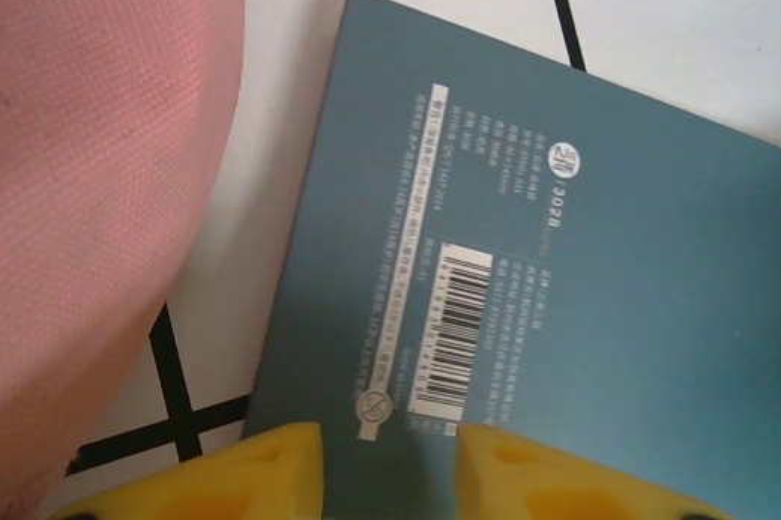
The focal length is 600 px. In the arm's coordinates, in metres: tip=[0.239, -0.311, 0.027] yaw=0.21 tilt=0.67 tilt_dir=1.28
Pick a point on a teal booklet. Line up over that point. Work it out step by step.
Teal booklet: pixel (541, 253)
Spot straight below the gripper: (372, 441)
Offset right in the image: about 0.032 m
Offset up in the image: about 0.032 m
Image right, in the arm's axes = (cos(yaw), sin(yaw)) = (cos(0.21), sin(0.21)) = (0.978, 0.208)
Image up, in the arm's axes = (-sin(yaw), cos(yaw)) = (-0.208, 0.978)
Move = offset right * image right + offset up * image up = 0.032 * (0.978, 0.208) + 0.032 * (-0.208, 0.978) = (0.025, 0.038) m
New position = tip + move = (0.239, -0.311) + (0.025, 0.038) = (0.264, -0.273) m
Length of the move = sqrt(0.025^2 + 0.038^2) = 0.045 m
Lined up to begin with (within 0.02 m)? 0.045 >= 0.02, so no
